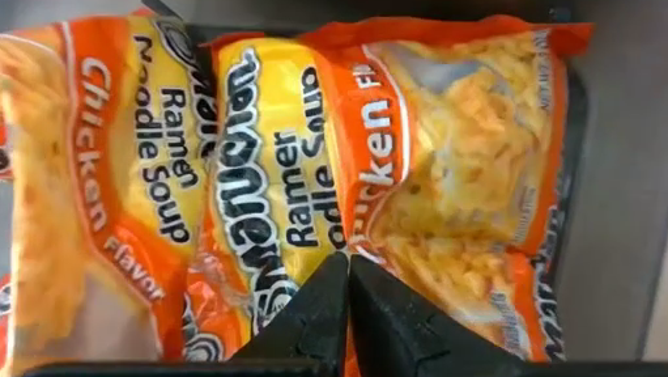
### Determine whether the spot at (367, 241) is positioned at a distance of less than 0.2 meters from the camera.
Yes.

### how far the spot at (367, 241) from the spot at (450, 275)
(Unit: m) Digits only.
0.022

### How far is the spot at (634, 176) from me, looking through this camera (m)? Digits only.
0.133

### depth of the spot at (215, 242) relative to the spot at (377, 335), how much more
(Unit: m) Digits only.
0.041

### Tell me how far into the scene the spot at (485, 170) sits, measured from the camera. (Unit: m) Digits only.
0.108

